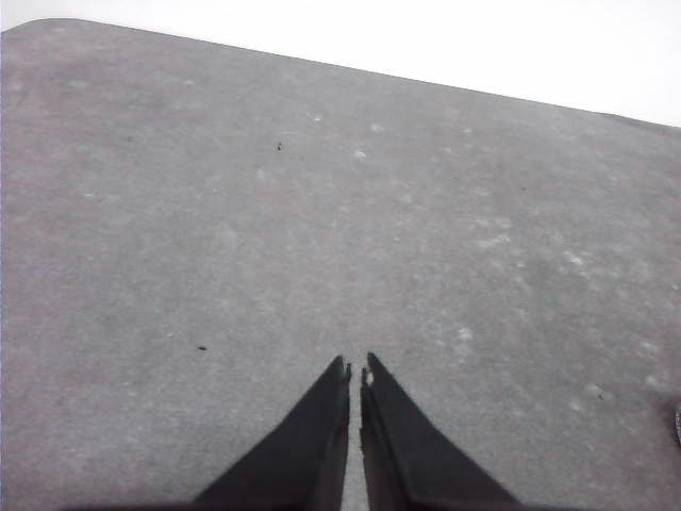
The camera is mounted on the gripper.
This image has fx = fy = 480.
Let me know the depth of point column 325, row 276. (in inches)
12.5 inches.
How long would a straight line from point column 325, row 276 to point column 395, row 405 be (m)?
0.222 metres.
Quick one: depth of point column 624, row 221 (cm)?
45.5 centimetres.
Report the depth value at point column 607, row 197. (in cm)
49.4 centimetres.
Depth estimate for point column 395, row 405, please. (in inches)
3.8 inches.
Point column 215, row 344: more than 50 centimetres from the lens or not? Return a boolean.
False
